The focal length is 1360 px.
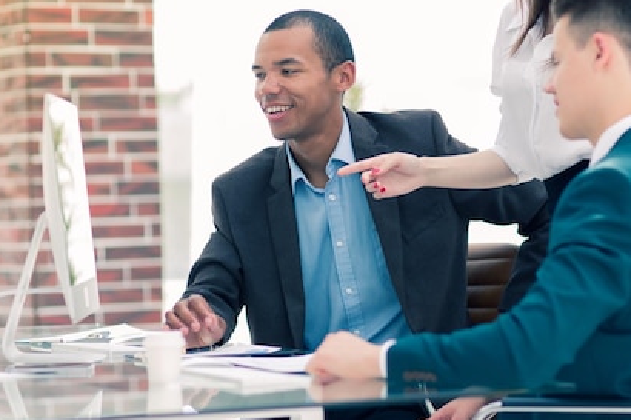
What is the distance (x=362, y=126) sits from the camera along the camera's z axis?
10.0 feet

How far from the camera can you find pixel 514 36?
2904 mm

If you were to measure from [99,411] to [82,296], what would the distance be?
57 cm

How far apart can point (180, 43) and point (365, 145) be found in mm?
4721

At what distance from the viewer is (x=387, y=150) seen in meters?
3.04

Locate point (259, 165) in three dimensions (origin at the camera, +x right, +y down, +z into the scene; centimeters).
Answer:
(-13, -10, 305)

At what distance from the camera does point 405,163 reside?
8.95 feet

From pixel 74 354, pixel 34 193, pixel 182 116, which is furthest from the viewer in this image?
pixel 182 116

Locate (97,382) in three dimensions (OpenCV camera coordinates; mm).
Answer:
(-338, 268, 2112)

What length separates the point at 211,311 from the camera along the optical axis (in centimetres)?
271

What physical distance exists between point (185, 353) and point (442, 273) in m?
0.65

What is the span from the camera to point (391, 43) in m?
8.25

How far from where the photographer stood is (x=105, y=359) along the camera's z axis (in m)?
2.45

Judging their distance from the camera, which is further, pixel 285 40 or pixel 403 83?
pixel 403 83

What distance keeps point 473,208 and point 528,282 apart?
0.90ft

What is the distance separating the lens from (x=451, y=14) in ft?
27.8

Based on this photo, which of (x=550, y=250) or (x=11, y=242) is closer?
(x=550, y=250)

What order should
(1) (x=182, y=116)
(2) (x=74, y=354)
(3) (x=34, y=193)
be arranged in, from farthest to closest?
(1) (x=182, y=116) → (3) (x=34, y=193) → (2) (x=74, y=354)

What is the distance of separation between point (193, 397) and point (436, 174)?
1044 mm

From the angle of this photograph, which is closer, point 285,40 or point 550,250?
point 550,250

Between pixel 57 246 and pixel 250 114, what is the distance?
5.61 metres

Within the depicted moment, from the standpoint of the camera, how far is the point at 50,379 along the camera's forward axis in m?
2.17

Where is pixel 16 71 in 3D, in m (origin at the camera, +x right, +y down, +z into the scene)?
(-1.08, -0.50, 4.89)
